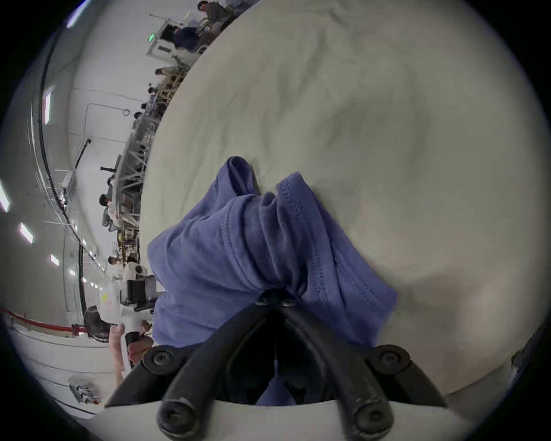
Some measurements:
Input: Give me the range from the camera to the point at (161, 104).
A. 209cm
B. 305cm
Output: B. 305cm
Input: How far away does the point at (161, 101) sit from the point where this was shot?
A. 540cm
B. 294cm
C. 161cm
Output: B. 294cm
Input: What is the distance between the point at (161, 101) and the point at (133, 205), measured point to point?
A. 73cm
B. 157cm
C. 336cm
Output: C. 336cm
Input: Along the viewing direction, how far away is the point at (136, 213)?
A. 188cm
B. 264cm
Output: A. 188cm
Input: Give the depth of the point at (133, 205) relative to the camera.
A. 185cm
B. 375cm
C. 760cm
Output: A. 185cm
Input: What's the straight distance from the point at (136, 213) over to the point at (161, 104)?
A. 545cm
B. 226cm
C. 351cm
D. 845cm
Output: C. 351cm
